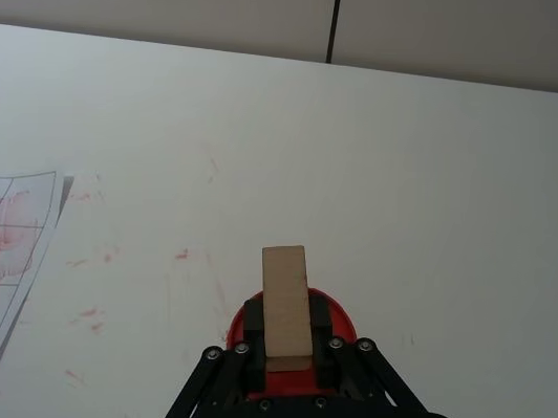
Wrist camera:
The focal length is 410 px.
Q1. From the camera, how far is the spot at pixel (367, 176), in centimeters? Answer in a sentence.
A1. Its depth is about 29.9 cm.

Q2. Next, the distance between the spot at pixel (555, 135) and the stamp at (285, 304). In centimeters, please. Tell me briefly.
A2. Straight line: 30.6 cm.

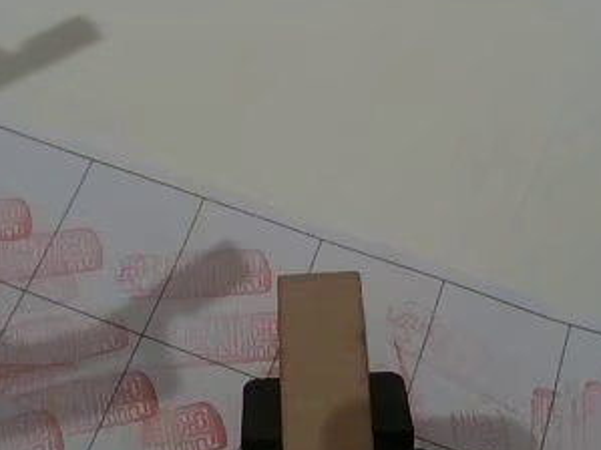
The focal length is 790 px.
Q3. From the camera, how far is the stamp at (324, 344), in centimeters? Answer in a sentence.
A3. Its depth is about 16.7 cm.

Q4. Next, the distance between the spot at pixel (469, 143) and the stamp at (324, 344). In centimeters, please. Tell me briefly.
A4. Straight line: 7.7 cm.

